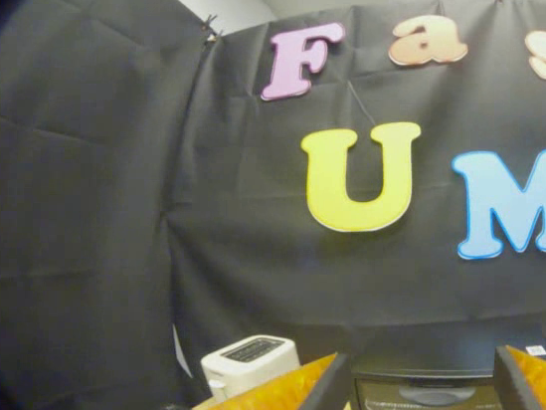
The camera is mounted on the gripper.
(1) What distance is the spot at (434, 300) from the camera at?
Solution: Approximately 69.4 cm.
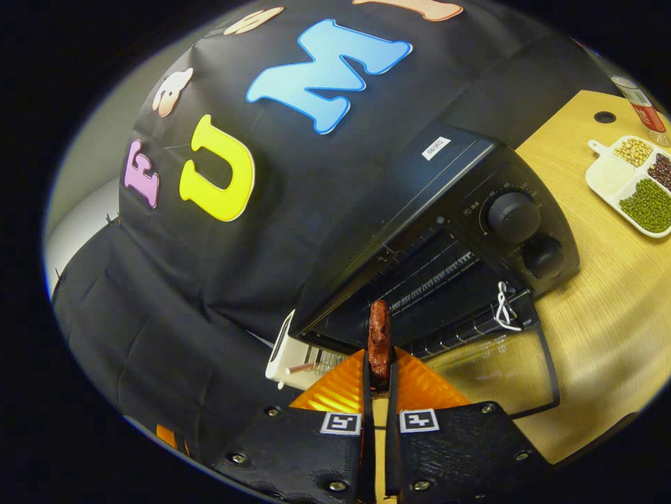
(2) What distance is the spot at (543, 200) from the camera at?
Solution: Approximately 9.8 cm.
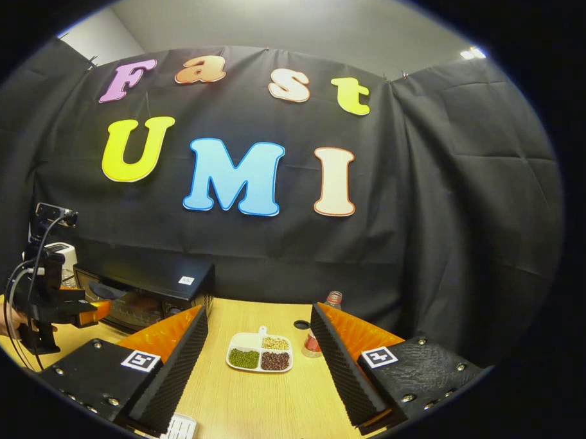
(3) What distance is the spot at (419, 273) from the camera at?
Solution: Approximately 68.6 cm.
